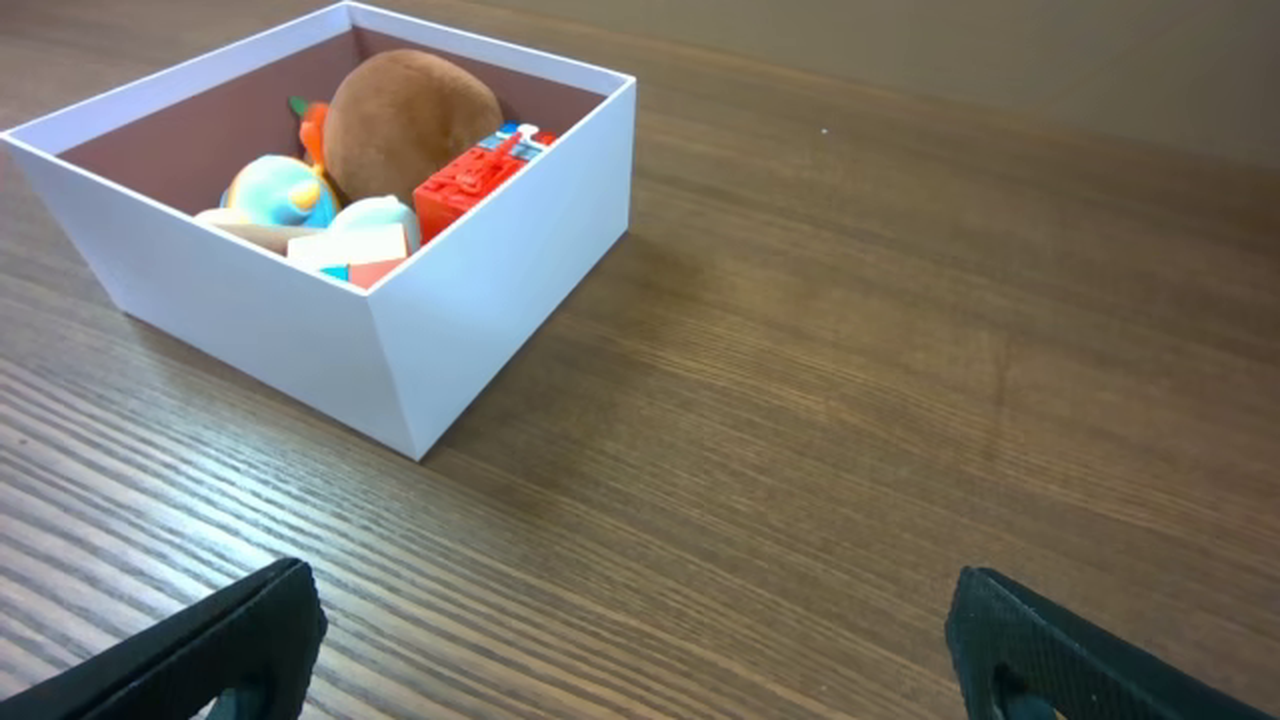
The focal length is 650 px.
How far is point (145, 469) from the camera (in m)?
0.26
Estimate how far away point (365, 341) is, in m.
0.22
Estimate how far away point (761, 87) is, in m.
0.53
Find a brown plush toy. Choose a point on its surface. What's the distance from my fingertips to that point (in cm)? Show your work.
Where the fingertips would meet: at (632, 596), depth ≈ 9.5 cm
Brown plush toy: at (415, 111), depth ≈ 31.7 cm
Forward = object depth - fingertip depth = 31.7 - 9.5 = 22.2 cm
Right of the fingertips ≈ -10.7 cm
Down from the fingertips ≈ -15.6 cm
Total distance = sqrt(forward^2 + right^2 + down^2) = sqrt(22.2^2 + (-10.7)^2 + (-15.6)^2) = 29.2 cm
